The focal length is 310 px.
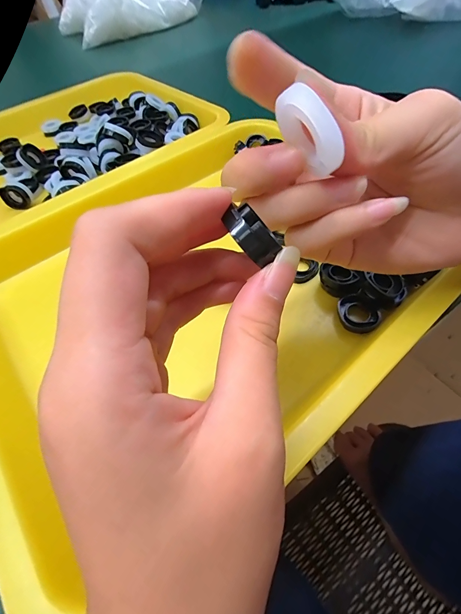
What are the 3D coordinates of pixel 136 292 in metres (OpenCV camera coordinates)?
(-0.022, -0.003, 0.072)

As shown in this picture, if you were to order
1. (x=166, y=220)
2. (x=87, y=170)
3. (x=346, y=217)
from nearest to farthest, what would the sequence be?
(x=166, y=220), (x=346, y=217), (x=87, y=170)

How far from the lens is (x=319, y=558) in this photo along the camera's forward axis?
15.66 inches

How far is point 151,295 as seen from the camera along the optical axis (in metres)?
0.107

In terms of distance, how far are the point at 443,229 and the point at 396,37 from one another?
656 millimetres

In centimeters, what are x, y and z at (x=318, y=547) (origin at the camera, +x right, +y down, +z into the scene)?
(11.1, 30.6, 40.3)

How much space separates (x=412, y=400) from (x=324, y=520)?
2.036 feet

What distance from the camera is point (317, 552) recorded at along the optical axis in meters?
0.401

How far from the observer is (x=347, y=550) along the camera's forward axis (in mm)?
405

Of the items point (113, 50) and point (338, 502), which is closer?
point (338, 502)

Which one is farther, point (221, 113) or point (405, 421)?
point (405, 421)

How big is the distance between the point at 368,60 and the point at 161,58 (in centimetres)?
42.6

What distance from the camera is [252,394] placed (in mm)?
82

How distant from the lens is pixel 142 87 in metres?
0.409

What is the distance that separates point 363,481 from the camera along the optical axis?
42.1 cm

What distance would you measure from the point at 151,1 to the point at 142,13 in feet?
0.123

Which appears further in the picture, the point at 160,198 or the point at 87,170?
the point at 87,170

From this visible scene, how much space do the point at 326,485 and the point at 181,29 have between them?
3.101 feet

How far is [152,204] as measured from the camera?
3.02 inches

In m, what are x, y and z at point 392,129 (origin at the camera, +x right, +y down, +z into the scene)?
(0.052, -0.058, 0.101)

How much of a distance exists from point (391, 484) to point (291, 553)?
0.166 meters

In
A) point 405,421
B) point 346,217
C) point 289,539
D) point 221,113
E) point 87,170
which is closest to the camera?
point 346,217

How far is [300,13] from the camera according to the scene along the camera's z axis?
657 mm
